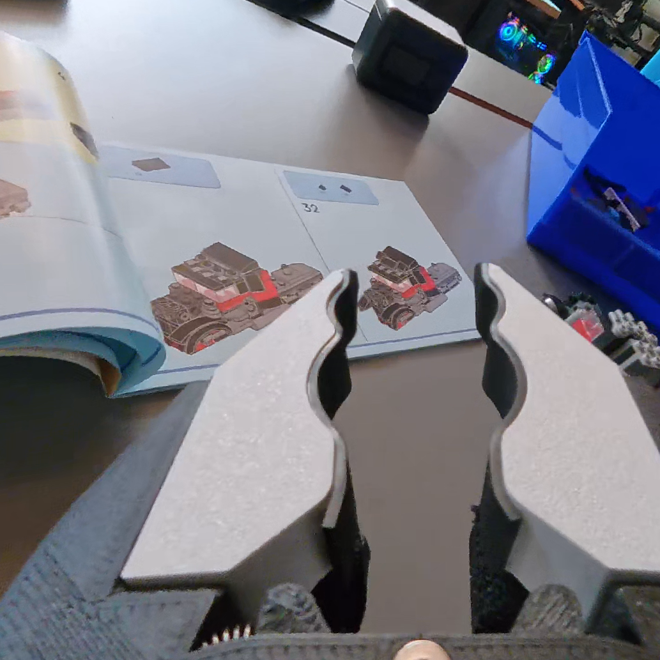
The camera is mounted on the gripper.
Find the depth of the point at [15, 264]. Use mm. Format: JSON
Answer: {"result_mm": 144}
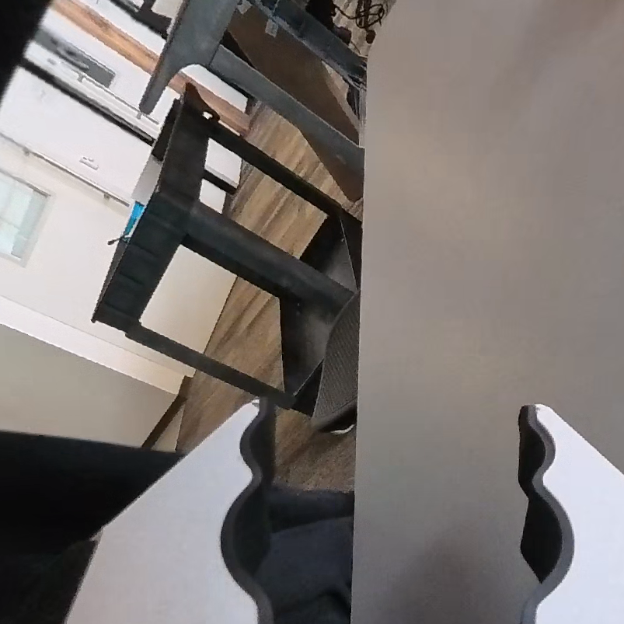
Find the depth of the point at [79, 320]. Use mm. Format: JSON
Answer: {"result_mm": 4233}
